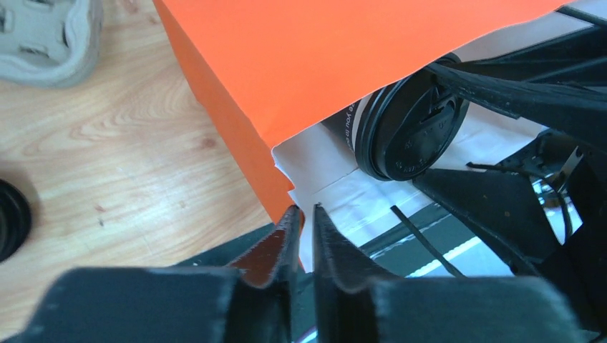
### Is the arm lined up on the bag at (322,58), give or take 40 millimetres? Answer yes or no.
No

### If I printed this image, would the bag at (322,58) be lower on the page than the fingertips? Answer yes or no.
No.

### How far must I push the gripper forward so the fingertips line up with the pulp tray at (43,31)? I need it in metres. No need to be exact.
About 0.19 metres.

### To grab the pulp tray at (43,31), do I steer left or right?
Left.

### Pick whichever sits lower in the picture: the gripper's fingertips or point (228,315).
Point (228,315) is lower in the picture.

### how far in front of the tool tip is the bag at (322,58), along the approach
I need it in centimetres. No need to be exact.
Around 4 centimetres to go.

